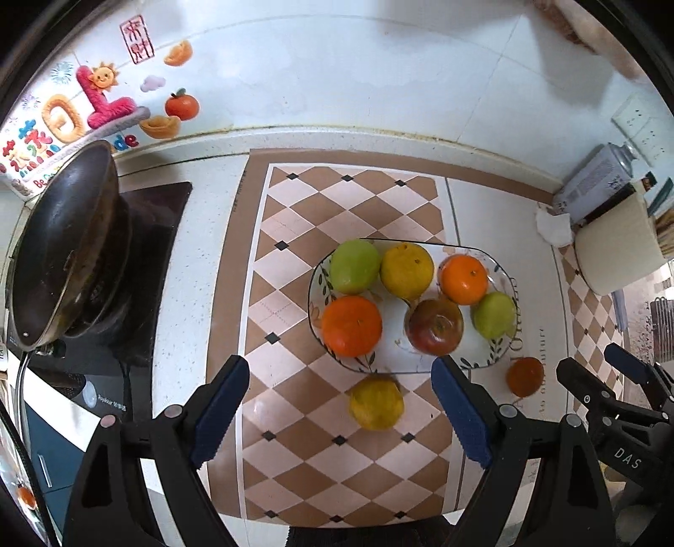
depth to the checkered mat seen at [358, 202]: 35.2 cm
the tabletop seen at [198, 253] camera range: 31.8 cm
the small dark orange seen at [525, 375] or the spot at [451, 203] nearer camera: The small dark orange seen at [525, 375]
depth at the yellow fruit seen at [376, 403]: 22.9 cm
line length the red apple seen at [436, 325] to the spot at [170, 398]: 33.3 cm
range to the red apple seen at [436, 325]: 24.4 cm
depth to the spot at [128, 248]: 26.2 cm
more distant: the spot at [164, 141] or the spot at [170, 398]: The spot at [164, 141]
